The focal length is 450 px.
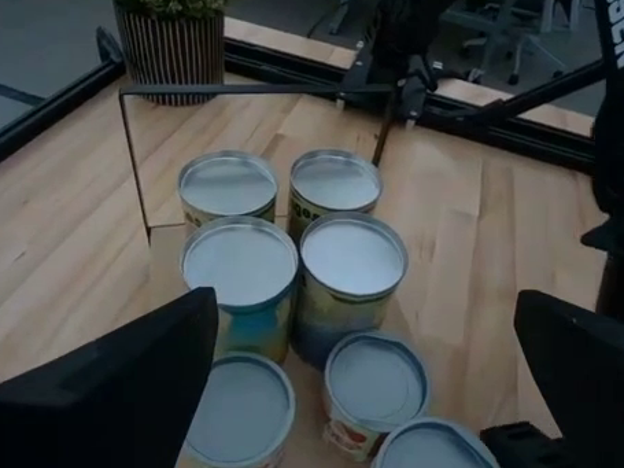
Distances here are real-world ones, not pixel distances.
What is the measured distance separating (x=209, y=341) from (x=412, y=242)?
1.336ft

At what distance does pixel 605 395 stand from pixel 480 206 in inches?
19.56

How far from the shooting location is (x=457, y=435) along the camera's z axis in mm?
213

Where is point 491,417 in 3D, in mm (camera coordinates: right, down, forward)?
(148, 152, 357)

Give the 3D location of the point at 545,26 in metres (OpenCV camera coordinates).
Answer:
(1.429, -1.270, 2.635)

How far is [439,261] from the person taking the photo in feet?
1.54

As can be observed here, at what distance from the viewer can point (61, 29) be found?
8.143ft

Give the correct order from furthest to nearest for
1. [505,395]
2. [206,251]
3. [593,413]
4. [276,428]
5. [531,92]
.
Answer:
1. [531,92]
2. [505,395]
3. [206,251]
4. [276,428]
5. [593,413]

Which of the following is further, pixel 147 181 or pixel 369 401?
pixel 147 181

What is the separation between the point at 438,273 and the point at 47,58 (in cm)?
248.7

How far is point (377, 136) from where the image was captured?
61.7 centimetres

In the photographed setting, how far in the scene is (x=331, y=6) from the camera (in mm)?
3140

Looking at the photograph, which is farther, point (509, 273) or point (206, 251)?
point (509, 273)

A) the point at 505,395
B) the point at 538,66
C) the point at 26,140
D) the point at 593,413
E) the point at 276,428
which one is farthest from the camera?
the point at 538,66

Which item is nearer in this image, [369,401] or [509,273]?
[369,401]

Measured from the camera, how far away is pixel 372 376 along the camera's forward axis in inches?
10.45

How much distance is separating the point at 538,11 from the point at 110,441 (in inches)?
131.62

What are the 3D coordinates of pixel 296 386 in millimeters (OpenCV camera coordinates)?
(-10, 105, 307)

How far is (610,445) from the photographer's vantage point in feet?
0.24

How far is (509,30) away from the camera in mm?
2765

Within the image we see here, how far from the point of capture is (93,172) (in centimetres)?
50.0

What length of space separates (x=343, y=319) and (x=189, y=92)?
7.19 inches

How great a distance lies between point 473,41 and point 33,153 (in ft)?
9.42
